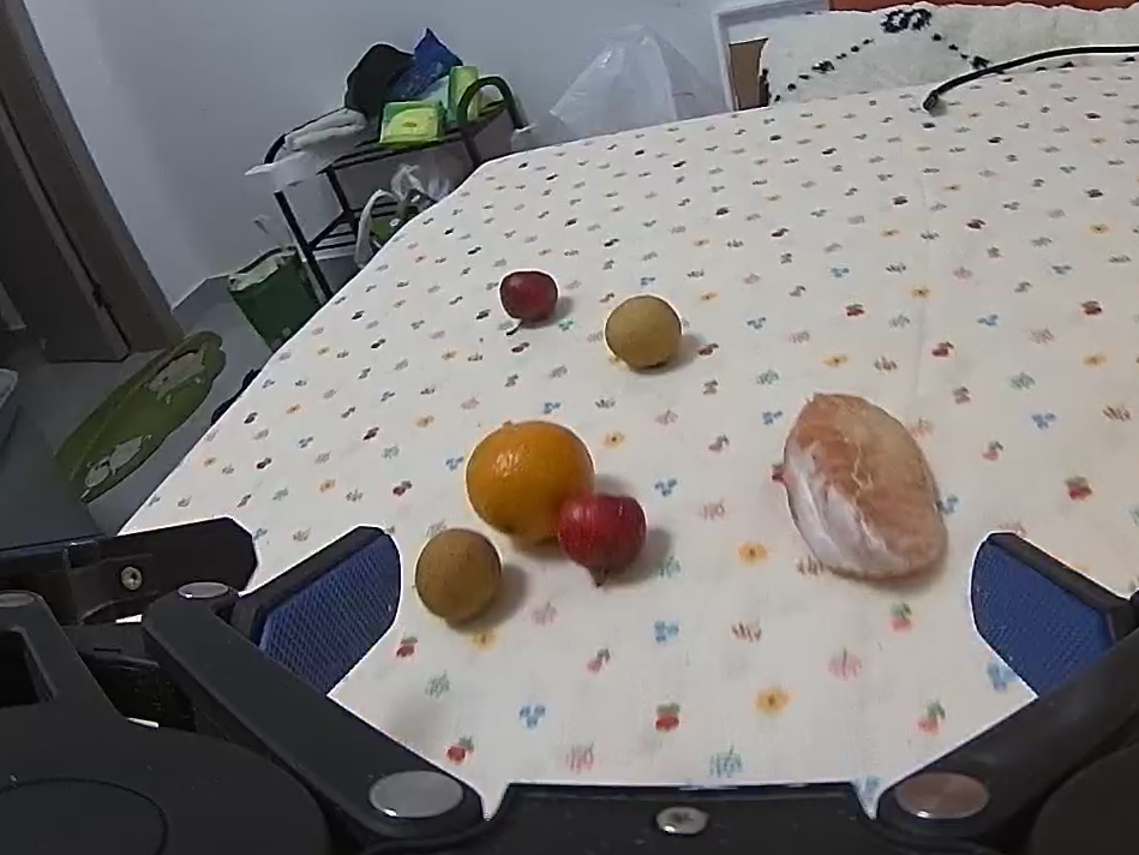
Question: How far does the camera sit from the orange at (x=525, y=470)? Tell me briefly.
Answer: From the lens, the orange at (x=525, y=470) is about 25.3 cm away.

Question: Teleop here, how wide is the brown-green fruit at (x=645, y=334) so I can set the jaws? Tell me briefly.
Answer: The true width of the brown-green fruit at (x=645, y=334) is 2.8 cm.

Question: How far does the camera sit from the brown-green fruit at (x=645, y=334)? Tell me briefly.
Answer: The brown-green fruit at (x=645, y=334) sits 32.3 cm from the camera.

